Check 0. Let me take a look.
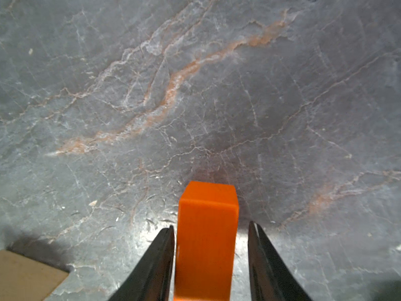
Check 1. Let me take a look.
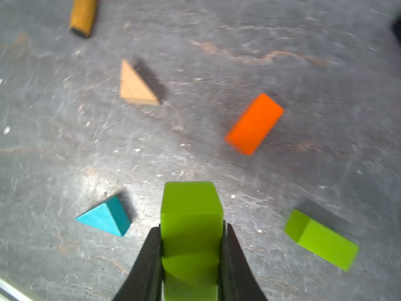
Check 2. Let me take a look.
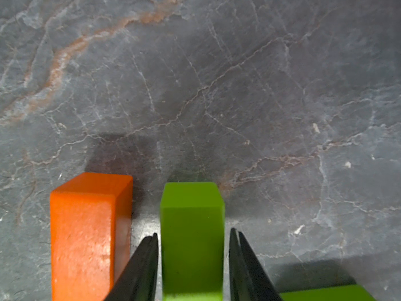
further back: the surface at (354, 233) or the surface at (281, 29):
surface at (354, 233)
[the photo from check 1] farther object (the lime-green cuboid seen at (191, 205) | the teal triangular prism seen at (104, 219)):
teal triangular prism
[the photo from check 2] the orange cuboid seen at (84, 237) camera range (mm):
86
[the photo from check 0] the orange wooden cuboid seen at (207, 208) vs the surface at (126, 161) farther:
surface at (126, 161)
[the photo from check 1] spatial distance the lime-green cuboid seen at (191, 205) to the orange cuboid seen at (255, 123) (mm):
146
